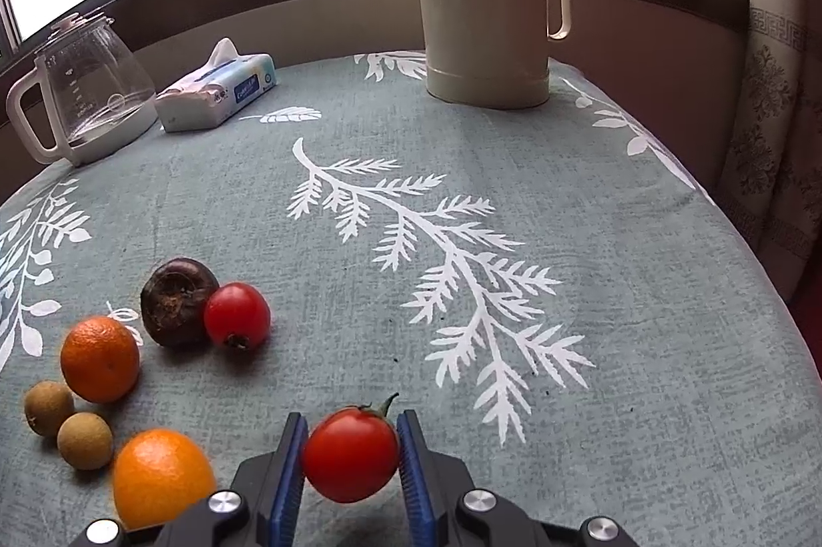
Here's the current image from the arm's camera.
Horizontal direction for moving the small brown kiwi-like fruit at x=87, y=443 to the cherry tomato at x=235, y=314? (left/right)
Right

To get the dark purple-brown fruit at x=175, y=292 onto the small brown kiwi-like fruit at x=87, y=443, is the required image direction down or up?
Down

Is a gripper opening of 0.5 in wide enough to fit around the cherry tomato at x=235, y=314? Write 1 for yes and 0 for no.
0

